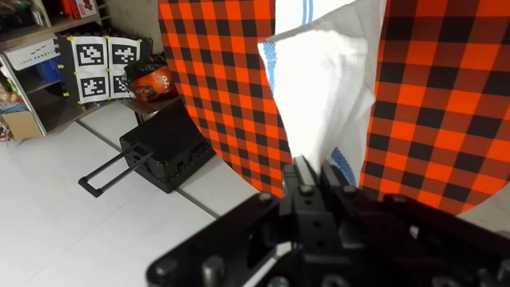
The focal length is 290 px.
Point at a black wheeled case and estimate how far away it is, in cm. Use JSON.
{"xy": [167, 147], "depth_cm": 178.0}
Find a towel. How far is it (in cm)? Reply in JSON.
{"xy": [318, 71], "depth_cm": 16.6}
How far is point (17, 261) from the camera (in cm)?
147.9
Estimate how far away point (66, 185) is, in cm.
185.0
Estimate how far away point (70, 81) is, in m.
1.978
